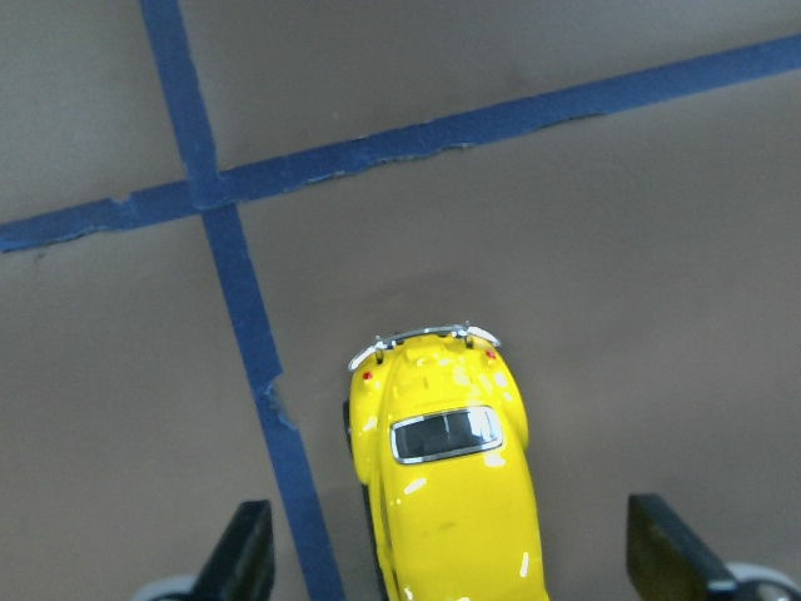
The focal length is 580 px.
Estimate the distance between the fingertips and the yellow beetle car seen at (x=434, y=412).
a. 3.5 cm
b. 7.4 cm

a

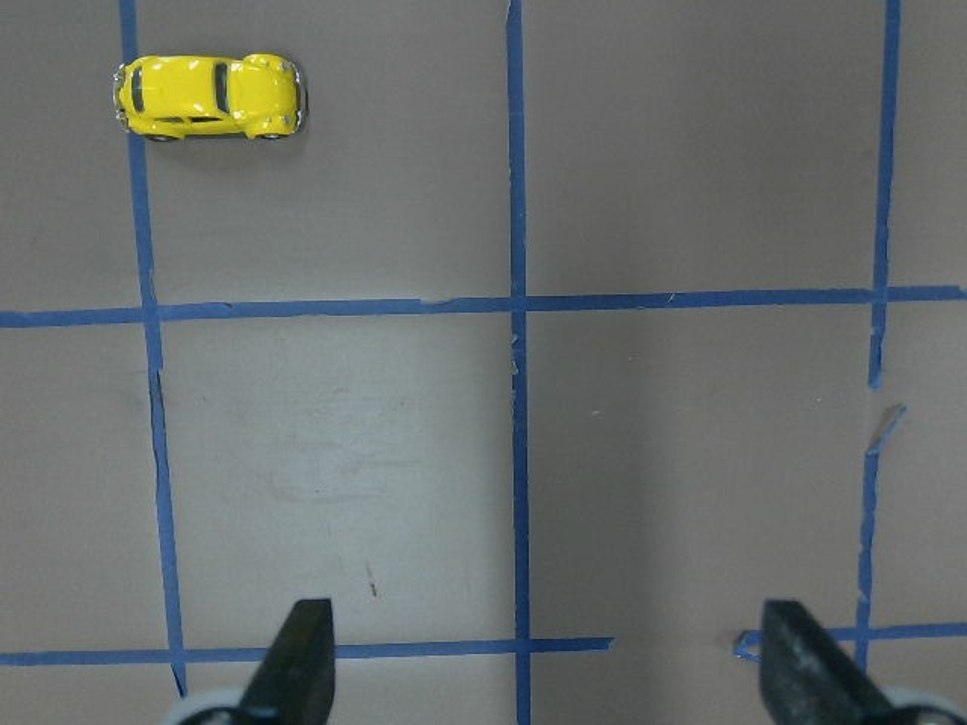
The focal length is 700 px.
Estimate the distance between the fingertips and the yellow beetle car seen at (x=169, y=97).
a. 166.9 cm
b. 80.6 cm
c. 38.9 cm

c

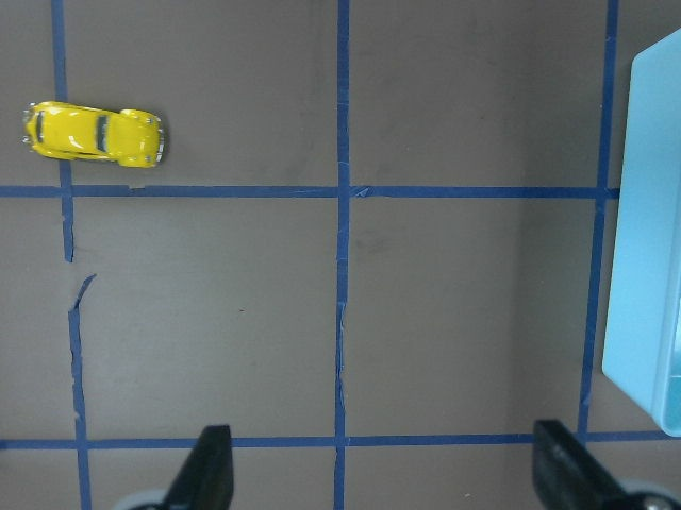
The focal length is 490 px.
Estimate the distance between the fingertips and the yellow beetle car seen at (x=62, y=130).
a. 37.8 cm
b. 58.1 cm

a

